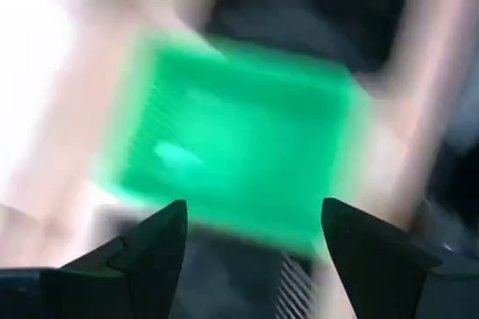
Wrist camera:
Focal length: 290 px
> How far do I need to slide sideways to line up with the green basket at 233,143?
0.5 cm left.
> Can you tell how far the green basket at 233,143 is from the camera?
25.8 cm.
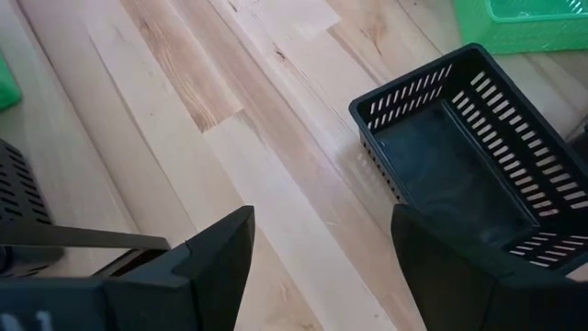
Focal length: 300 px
> How far do I need to slide sideways to line up with the loose black basket at 469,157?
13.0 cm right.
> Can you tell how far the loose black basket at 469,157 is from the camera?
24.5 cm.
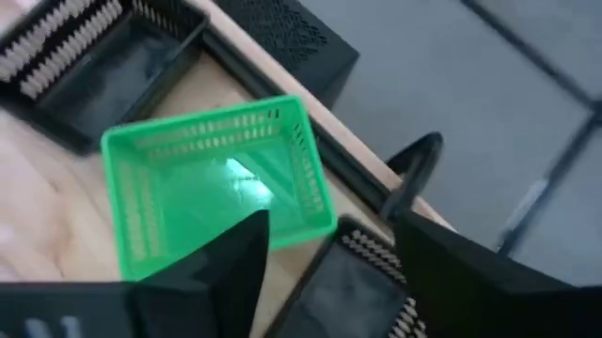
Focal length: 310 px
> How far do I need to slide sideways to line up with the black basket at 357,281?
3.5 cm right.
> Can you tell how far the black basket at 357,281 is from the camera?
27.3 cm.
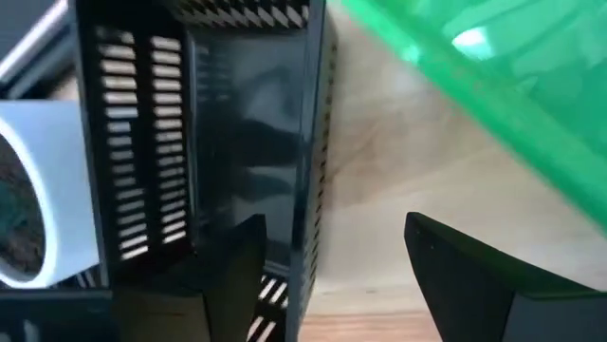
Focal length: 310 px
> How far do I need to slide sideways to line up with the green basket at 493,86?
5.7 cm right.
> Can you tell how far the green basket at 493,86 is from the camera?
10.9 cm.
